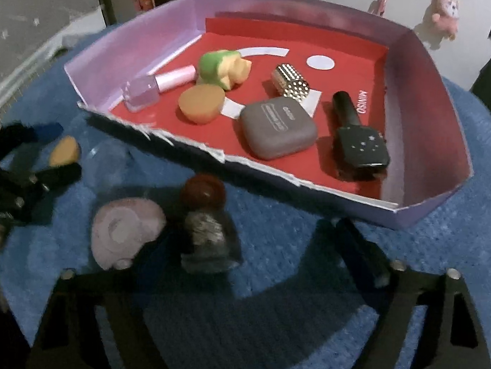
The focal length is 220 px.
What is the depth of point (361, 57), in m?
0.227
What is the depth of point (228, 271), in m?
0.108
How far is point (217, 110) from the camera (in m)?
0.161
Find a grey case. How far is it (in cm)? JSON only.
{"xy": [277, 127], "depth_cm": 14.3}
